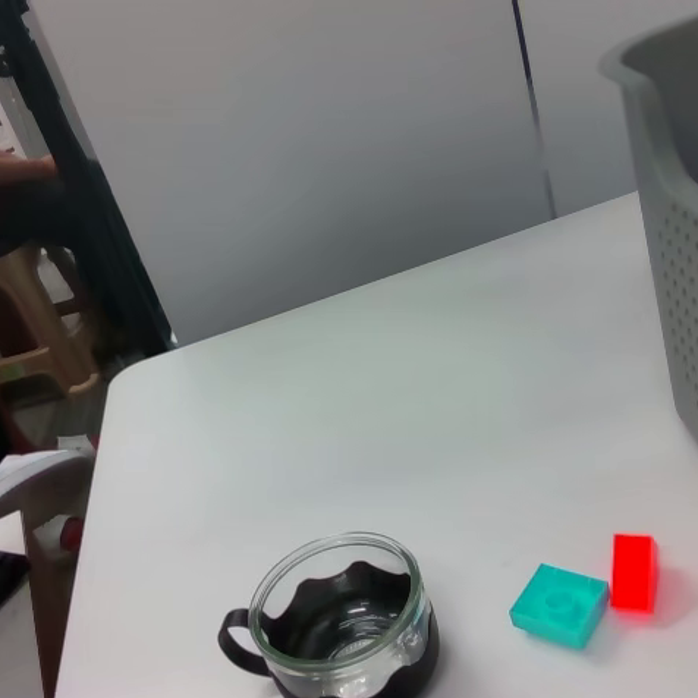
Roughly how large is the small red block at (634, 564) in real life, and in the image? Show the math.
True size ≈ 3.1 cm
Endpoints: (632, 610), (636, 535)
Size in the image = √((636 - 632)² + (610 - 535)²) = 75 px
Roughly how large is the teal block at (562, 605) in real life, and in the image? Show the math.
True size ≈ 3.2 cm
Endpoints: (524, 592), (599, 618)
Size in the image = √((599 - 524)² + (618 - 592)²) = 79 px
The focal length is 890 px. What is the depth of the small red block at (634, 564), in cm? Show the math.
Distance from the camera = focal length × true size / size in the image = 890 × 3.1 / 75 = 36.8 cm
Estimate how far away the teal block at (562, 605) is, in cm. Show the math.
Distance from the camera = focal length × true size / size in the image = 890 × 3.2 / 79 = 36.1 cm
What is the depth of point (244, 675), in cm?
41.2
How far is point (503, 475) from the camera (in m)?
0.477
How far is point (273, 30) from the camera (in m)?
0.735
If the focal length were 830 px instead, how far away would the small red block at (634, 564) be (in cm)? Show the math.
Distance from the camera = focal length × true size / size in the image = 830 × 3.1 / 75 = 34.3 cm
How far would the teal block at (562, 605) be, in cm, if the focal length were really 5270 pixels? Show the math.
Distance from the camera = focal length × true size / size in the image = 5270 × 3.2 / 79 = 213.5 cm
